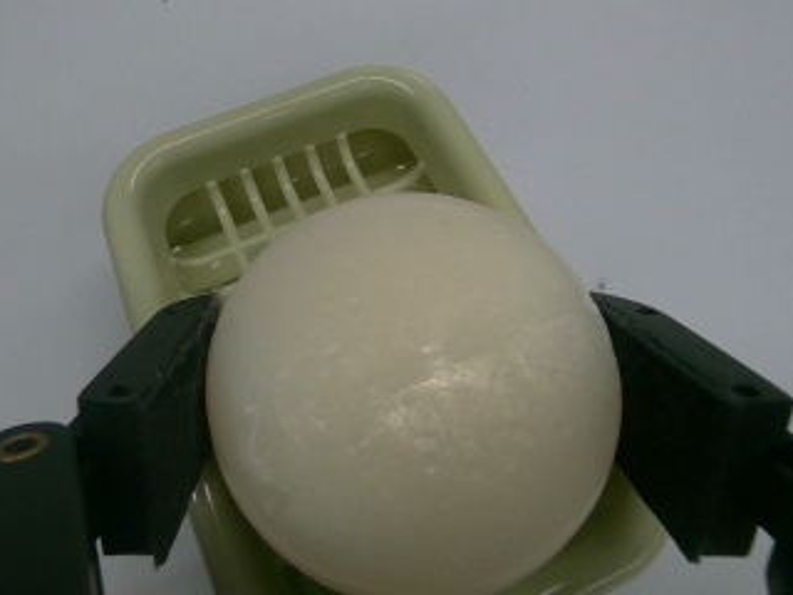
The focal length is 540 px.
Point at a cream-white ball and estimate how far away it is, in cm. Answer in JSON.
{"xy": [415, 402], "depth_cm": 7.0}
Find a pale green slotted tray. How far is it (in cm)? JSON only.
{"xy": [360, 135], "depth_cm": 13.8}
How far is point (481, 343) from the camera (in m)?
0.073
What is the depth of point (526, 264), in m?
0.079
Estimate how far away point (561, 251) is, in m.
0.147
